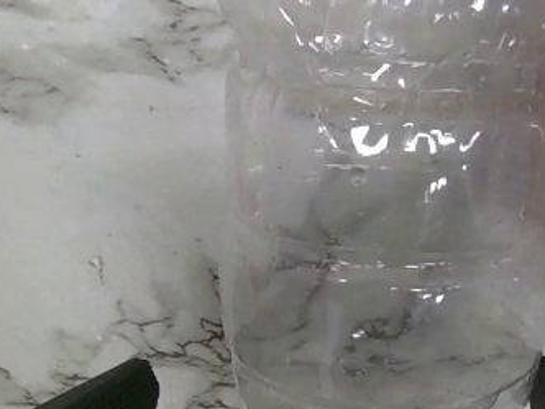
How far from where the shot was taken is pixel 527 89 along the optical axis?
0.129 m

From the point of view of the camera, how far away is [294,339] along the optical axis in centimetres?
14.6

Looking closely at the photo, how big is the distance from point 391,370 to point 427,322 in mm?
13

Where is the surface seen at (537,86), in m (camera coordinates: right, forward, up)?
(0.049, 0.129, 0.022)

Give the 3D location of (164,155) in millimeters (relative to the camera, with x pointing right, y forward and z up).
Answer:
(-23, 167, 11)

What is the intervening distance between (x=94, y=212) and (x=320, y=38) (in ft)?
0.231

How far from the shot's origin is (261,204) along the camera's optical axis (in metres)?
0.146

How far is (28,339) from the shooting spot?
18.5 centimetres

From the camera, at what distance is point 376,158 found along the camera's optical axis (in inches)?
5.24

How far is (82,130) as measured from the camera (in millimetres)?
168

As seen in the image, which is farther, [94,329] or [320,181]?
[94,329]

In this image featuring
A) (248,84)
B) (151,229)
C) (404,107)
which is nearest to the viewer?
(404,107)

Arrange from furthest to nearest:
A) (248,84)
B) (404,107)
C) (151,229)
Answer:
1. (151,229)
2. (248,84)
3. (404,107)

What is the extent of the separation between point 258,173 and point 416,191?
3.3 cm

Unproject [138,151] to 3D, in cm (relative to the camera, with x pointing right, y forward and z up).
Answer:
(-2.9, 16.8, 1.1)

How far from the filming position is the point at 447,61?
130mm

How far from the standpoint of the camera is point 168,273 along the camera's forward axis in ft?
0.576

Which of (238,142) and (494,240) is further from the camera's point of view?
(238,142)

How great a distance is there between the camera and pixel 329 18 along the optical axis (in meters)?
0.135

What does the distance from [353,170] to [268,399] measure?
5.5 cm

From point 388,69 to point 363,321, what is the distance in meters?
0.048

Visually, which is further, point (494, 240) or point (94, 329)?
point (94, 329)

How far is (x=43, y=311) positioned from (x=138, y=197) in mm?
39
